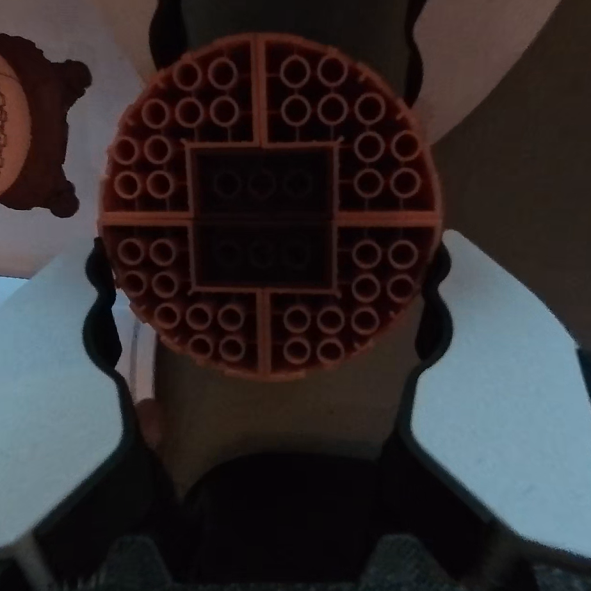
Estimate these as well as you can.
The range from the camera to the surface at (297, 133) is 116 millimetres.
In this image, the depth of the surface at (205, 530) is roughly 201 millimetres.
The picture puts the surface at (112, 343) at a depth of 105 millimetres.
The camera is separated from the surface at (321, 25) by 156 millimetres.
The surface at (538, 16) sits 91 millimetres from the camera.
